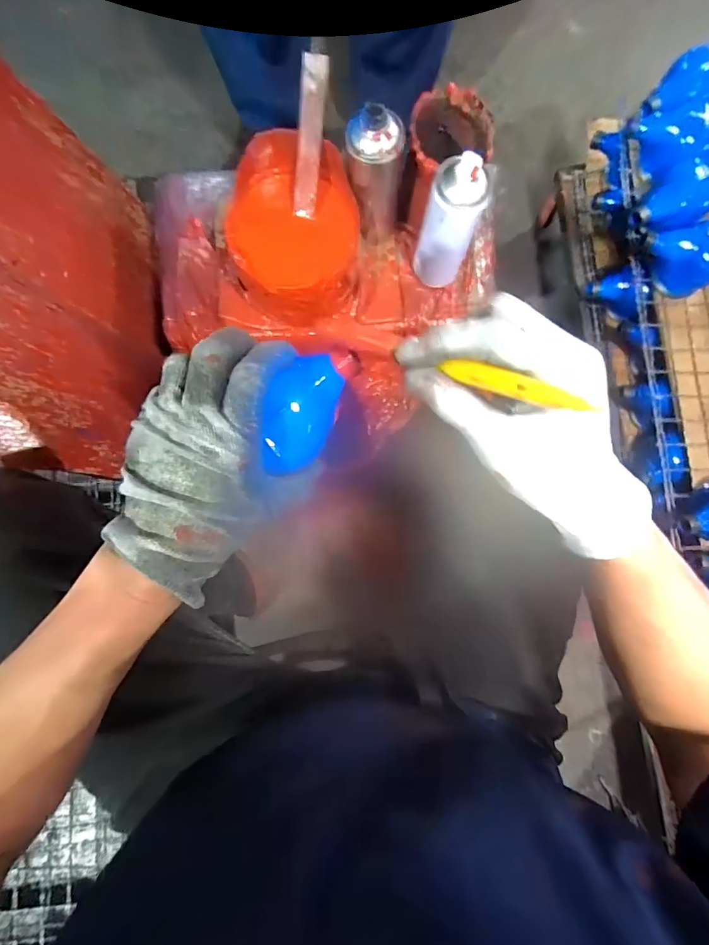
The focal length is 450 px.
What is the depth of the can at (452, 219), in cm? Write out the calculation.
Opposite edges: (475, 152), (430, 287)
Physical size ≈ 16.9 cm
Size in pixels = √((475 - 430)² + (287 - 152)²) = 142 px
Depth = focal length × physical size / size in pixels = 450 × 16.9 / 142 = 53.6 cm
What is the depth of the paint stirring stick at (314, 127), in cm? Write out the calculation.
Opposite edges: (317, 37), (305, 217)
Physical size ≈ 19.9 cm
Size in pixels = √((317 - 305)² + (217 - 37)²) = 180 px
Depth = focal length × physical size / size in pixels = 450 × 19.9 / 180 = 49.8 cm
